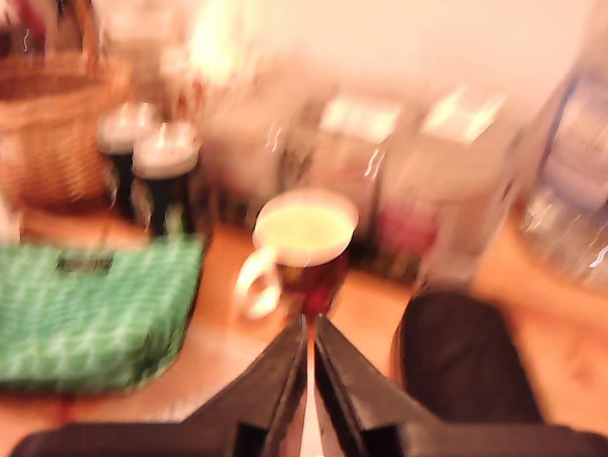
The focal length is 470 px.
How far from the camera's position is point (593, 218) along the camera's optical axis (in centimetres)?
41.1

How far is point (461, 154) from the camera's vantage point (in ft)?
1.345

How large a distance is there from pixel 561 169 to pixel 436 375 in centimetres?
23.3

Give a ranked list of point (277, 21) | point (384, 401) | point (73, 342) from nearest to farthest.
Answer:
point (384, 401), point (73, 342), point (277, 21)

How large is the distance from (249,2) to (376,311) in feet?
1.383

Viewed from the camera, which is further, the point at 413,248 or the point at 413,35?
the point at 413,35

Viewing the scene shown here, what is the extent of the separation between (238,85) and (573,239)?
1.288ft

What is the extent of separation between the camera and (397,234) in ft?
1.329

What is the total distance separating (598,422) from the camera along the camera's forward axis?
0.335 m

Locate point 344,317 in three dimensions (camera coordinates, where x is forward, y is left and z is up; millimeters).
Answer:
(419, -37, -79)

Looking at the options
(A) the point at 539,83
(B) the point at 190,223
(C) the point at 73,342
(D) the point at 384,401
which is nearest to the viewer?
(D) the point at 384,401

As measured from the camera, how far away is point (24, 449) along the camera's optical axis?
0.054 metres

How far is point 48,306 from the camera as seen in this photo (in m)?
0.400

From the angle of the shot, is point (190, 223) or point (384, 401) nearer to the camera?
point (384, 401)

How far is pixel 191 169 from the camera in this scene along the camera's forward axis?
16.99 inches

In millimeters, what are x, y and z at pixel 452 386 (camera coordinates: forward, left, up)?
(308, -97, -104)

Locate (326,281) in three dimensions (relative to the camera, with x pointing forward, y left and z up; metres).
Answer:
(0.381, -0.018, -0.044)

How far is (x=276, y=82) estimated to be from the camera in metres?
0.562

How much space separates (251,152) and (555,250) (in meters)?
0.312

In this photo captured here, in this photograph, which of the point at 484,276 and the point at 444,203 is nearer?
the point at 444,203

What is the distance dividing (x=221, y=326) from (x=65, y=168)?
25.5 cm

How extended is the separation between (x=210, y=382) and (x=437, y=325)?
0.584ft

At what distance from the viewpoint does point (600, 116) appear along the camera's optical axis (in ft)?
1.249
